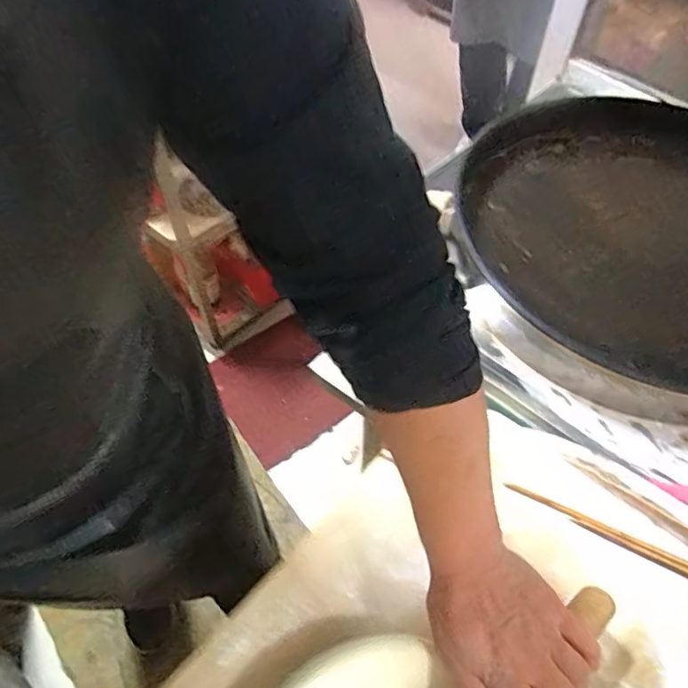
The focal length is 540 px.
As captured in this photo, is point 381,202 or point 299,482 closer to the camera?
point 381,202

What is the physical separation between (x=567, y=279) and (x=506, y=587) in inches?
17.83

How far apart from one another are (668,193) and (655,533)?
538 millimetres

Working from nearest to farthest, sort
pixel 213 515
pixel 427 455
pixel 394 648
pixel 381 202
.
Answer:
1. pixel 381 202
2. pixel 427 455
3. pixel 394 648
4. pixel 213 515

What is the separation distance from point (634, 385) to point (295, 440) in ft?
3.379

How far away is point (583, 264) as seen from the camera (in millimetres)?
740

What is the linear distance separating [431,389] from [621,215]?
60.0 centimetres

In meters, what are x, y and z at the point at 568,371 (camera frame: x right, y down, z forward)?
(0.271, 0.035, 0.633)

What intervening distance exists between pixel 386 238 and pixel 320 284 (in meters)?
0.045

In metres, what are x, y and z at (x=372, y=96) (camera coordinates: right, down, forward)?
(0.016, -0.120, 0.285)

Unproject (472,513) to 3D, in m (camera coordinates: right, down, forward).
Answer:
(0.092, 0.123, 0.372)

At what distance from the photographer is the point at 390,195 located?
0.305m

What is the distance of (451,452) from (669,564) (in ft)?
1.000

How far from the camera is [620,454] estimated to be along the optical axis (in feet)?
1.849

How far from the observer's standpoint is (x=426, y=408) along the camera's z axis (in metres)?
0.350

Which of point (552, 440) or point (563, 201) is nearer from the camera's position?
point (552, 440)

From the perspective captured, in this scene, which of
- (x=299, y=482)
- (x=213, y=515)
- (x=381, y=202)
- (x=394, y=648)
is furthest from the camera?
(x=299, y=482)

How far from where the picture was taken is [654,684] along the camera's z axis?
16.48 inches

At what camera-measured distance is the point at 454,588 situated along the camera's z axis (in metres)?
0.381

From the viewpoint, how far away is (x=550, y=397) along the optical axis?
2.004ft

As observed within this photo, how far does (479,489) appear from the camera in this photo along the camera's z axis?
0.371m

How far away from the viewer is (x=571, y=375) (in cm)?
63.4

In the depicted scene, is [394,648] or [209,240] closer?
[209,240]
